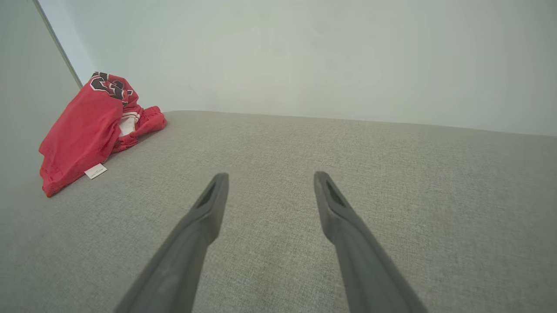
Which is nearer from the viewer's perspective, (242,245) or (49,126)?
(242,245)

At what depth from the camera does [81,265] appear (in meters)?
0.20

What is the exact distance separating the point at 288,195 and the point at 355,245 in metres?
0.16

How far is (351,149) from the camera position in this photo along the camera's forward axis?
0.29 m

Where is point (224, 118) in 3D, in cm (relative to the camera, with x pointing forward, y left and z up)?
(46.5, 12.3, 12.2)

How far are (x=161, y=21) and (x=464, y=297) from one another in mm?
909

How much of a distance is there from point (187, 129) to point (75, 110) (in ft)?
0.61

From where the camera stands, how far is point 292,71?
55.6 cm

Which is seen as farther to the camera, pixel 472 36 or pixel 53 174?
pixel 472 36

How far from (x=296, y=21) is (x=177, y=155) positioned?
0.42 m

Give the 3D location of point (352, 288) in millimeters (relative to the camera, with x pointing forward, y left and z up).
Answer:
(64, -22, -35)

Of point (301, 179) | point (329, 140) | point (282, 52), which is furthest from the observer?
point (282, 52)

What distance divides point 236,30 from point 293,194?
1.791 ft

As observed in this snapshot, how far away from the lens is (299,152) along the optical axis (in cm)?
29.4

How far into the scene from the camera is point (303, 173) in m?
0.25

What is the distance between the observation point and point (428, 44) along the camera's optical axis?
41.3 centimetres

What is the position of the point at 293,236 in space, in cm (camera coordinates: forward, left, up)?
(18.7, -1.2, -5.5)

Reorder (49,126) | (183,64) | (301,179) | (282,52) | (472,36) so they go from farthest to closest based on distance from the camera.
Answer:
(49,126), (183,64), (282,52), (472,36), (301,179)

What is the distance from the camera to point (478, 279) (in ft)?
0.46

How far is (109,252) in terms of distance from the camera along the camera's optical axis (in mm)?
206

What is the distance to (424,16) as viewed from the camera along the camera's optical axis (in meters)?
0.39

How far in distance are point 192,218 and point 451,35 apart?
553 millimetres

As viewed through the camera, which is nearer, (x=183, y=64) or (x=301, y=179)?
(x=301, y=179)
